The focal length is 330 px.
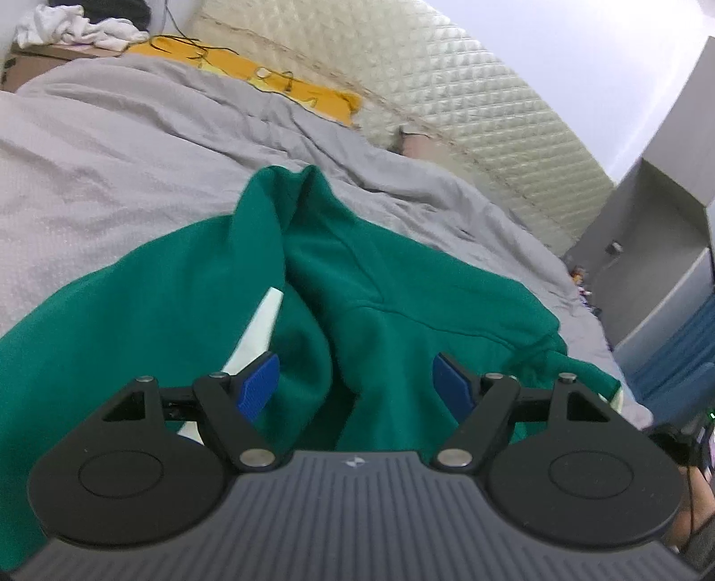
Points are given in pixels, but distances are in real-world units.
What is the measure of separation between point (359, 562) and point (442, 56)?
3.748 ft

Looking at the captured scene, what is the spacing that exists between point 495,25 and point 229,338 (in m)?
1.248

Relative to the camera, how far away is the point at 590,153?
1078 mm

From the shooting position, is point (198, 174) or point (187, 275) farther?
point (198, 174)

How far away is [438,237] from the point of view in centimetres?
68.3

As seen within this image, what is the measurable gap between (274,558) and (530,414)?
83 millimetres

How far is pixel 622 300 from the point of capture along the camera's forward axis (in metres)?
1.359

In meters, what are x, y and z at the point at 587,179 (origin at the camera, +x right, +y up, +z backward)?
(0.990, 0.439, -1.146)

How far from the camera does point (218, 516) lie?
0.042m

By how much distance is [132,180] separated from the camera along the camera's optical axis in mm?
300

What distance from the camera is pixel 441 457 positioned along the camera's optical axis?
6.0 cm

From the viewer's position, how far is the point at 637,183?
1191 millimetres

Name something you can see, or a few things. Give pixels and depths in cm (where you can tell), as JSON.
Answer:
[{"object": "grey blanket", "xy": [111, 170], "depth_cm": 28.5}, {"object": "yellow cloth", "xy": [249, 77]}, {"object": "cream quilted headboard", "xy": [470, 102], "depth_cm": 95.0}, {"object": "green sweatshirt", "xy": [380, 285]}]

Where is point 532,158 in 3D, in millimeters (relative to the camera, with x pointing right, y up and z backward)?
(655, 461, -1075)

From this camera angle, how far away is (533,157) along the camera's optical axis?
3.513 feet

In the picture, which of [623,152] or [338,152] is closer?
[338,152]

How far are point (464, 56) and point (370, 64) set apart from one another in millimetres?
308

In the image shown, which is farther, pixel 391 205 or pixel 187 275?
pixel 391 205
